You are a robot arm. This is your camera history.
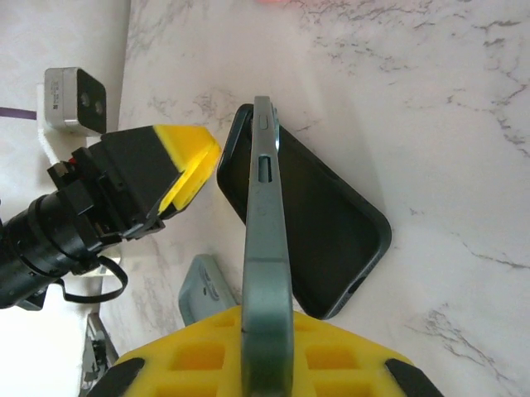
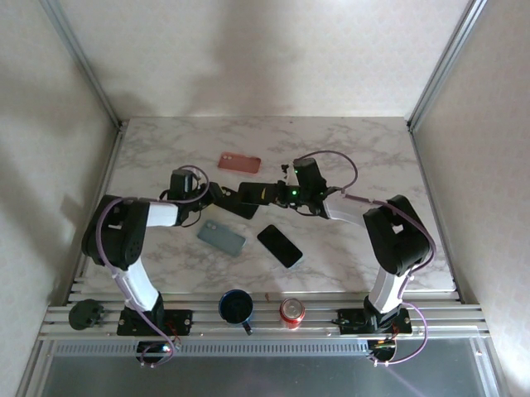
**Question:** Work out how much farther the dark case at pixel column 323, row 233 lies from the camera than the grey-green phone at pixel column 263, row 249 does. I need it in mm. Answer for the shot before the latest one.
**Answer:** 115

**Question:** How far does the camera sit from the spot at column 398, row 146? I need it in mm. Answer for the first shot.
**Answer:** 158

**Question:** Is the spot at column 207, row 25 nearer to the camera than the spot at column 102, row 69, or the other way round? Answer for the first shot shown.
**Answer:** spot at column 207, row 25

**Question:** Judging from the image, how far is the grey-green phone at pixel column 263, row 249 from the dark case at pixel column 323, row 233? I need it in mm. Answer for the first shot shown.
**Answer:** 120

